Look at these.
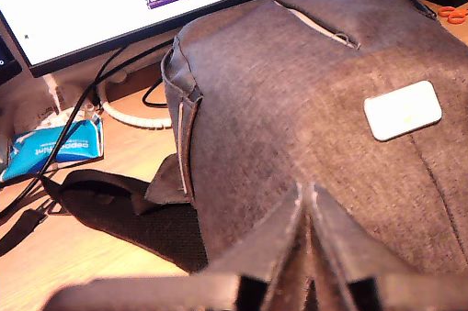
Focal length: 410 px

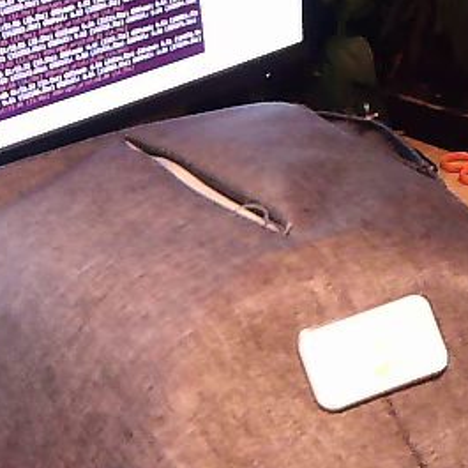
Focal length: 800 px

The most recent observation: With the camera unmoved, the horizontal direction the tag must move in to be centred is left.
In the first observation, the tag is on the right.
